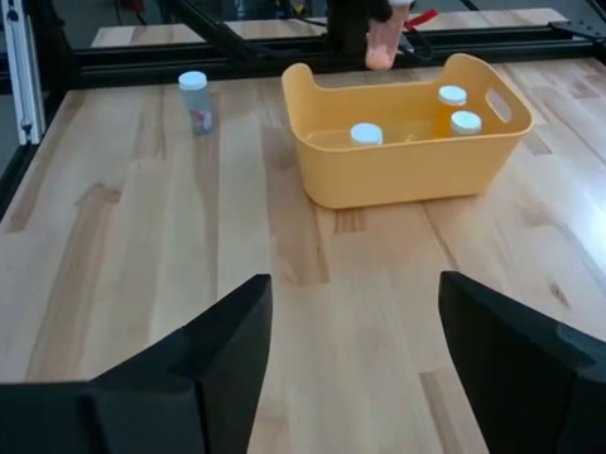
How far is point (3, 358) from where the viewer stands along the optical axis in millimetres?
281

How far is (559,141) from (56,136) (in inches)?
21.33

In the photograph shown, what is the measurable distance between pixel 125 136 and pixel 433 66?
398mm

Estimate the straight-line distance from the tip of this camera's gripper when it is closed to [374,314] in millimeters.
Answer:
195

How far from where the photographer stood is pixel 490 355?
8.0 cm

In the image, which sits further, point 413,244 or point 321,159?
point 413,244

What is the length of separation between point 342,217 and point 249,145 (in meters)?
0.140

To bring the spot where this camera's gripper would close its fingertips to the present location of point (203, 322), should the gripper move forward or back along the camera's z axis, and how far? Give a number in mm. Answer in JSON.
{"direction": "back", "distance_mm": 30}

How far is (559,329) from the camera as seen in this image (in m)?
0.071

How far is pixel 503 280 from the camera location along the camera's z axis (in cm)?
31.1

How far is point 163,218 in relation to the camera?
14.37 inches

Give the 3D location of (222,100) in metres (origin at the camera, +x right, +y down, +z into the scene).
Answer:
(-0.095, -0.152, 0.497)

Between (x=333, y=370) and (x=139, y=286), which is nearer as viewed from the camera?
(x=333, y=370)

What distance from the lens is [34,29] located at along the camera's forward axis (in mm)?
460

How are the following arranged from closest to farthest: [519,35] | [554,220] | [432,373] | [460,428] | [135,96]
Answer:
[460,428] → [432,373] → [554,220] → [135,96] → [519,35]

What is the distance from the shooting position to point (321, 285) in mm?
313

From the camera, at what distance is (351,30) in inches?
20.15

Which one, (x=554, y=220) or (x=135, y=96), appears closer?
(x=554, y=220)

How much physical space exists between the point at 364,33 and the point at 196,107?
0.790ft

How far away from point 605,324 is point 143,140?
0.449m

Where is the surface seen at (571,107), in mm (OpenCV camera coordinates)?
(322, -144, 474)

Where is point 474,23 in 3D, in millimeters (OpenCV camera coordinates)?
(266, -317, 621)

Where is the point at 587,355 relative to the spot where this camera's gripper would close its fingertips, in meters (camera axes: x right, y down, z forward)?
(0.027, 0.002, -0.047)

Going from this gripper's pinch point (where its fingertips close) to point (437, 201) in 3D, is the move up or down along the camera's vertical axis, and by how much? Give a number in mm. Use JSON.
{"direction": "up", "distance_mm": 42}

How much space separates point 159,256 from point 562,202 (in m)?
0.358

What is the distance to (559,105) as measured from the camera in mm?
479

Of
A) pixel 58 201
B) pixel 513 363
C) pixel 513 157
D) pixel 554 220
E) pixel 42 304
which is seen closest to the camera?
pixel 513 363
